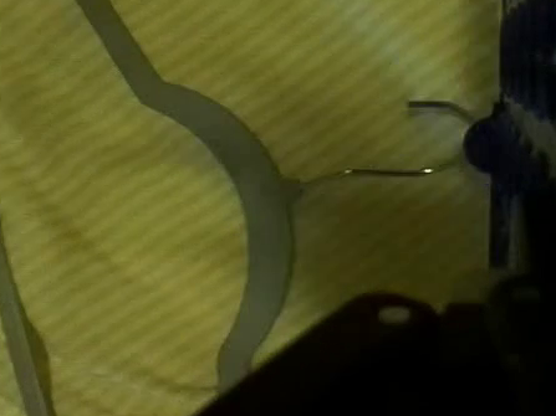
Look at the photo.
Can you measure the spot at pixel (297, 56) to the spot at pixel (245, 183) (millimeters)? 60 millimeters
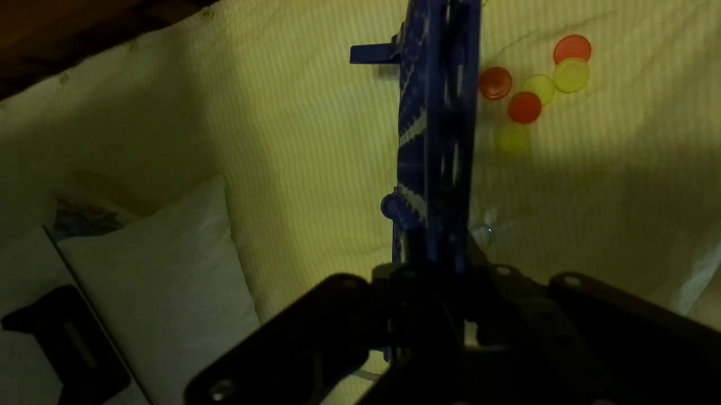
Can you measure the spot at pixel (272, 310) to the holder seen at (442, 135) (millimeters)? 458 millimeters
